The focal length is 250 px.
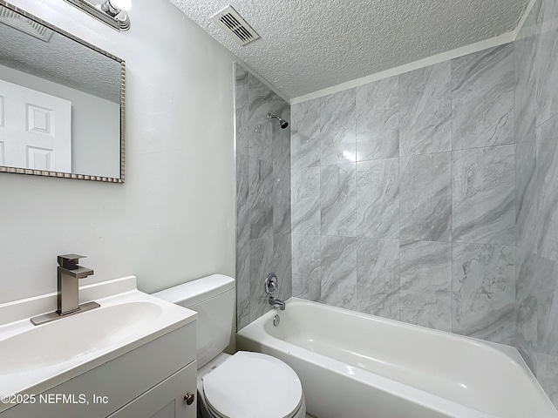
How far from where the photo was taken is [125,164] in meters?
1.09

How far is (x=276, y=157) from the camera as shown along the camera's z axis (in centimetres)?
213

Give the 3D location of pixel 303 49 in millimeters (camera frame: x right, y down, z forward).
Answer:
(166, -1066, 1640)

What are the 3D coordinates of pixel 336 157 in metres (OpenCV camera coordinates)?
(0.50, -0.45, 2.12)

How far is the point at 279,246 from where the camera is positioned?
85.4 inches

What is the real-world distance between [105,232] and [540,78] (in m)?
2.09

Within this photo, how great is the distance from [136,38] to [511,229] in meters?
2.31

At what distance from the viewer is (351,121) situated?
6.72ft

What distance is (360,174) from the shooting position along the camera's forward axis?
200cm

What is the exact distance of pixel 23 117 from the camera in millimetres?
805

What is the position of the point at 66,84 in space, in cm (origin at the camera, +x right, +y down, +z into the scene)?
(-79, -47, 92)

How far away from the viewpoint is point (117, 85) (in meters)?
1.05

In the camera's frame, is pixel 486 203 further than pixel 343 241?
No

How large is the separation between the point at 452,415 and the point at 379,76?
210 centimetres

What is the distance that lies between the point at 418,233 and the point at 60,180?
6.67 ft

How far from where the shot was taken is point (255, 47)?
162 centimetres

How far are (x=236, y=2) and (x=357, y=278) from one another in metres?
2.01

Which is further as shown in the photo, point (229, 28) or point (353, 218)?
point (353, 218)

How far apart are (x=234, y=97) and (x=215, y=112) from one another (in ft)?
0.76

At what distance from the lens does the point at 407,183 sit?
5.96 feet
